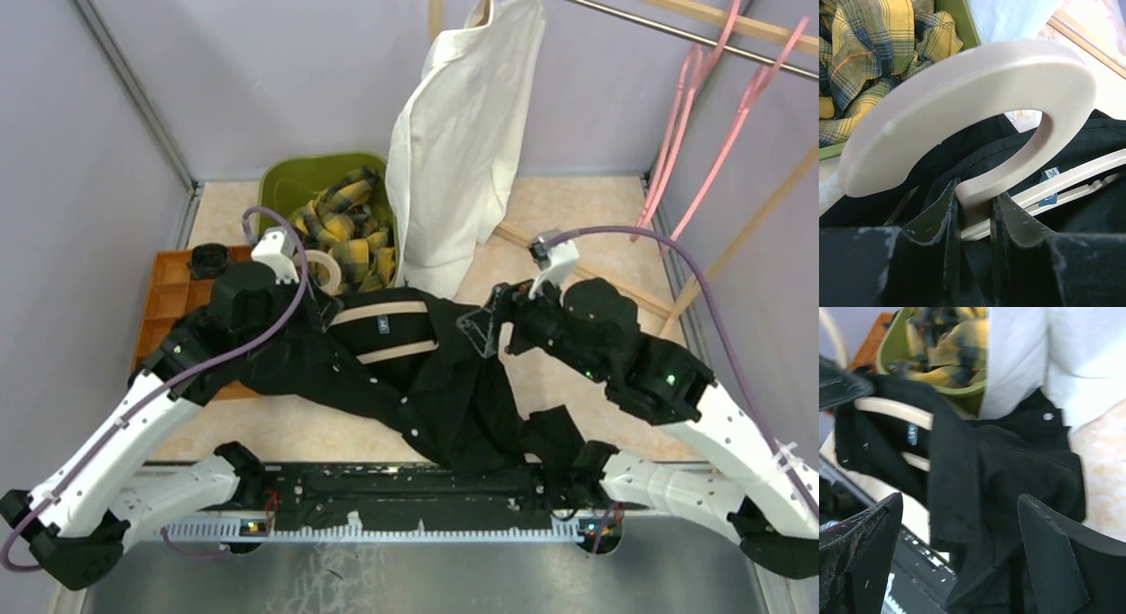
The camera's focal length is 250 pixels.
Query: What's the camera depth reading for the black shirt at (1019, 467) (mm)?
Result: about 221 mm
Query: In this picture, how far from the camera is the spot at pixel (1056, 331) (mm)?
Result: about 381 mm
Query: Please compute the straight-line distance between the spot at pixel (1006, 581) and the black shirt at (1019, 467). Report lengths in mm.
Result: about 205 mm
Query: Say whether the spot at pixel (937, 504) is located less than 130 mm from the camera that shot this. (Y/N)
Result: N
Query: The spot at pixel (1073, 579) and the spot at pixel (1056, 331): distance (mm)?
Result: about 395 mm
